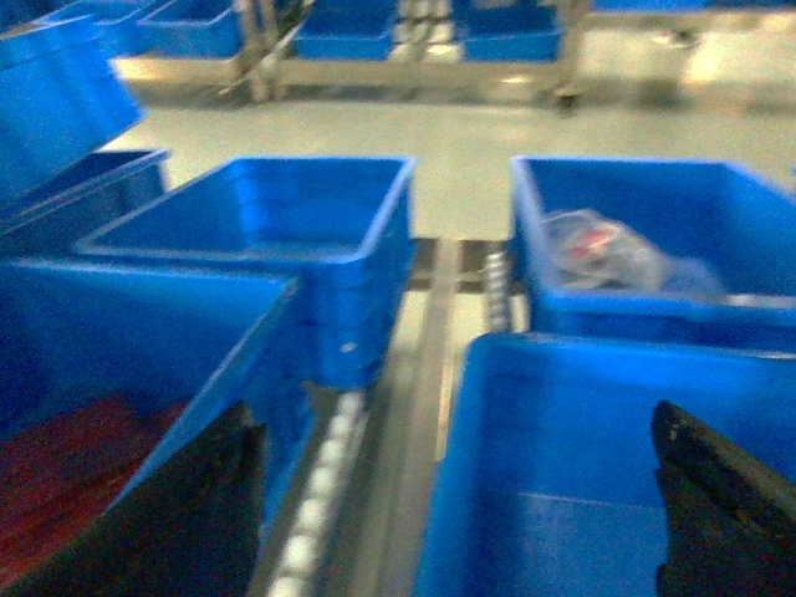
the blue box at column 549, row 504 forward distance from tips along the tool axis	20.4 cm.
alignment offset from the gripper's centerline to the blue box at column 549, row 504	10.9 cm right, 28.7 cm down.
